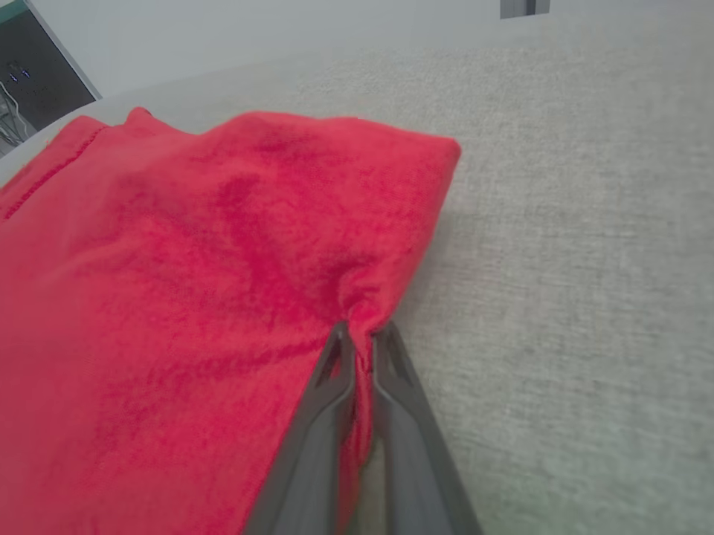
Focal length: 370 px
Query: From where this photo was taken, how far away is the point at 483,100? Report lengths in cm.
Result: Estimated at 18.7 cm.
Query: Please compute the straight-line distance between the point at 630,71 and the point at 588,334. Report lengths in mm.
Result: 150 mm
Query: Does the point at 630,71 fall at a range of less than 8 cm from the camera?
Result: no
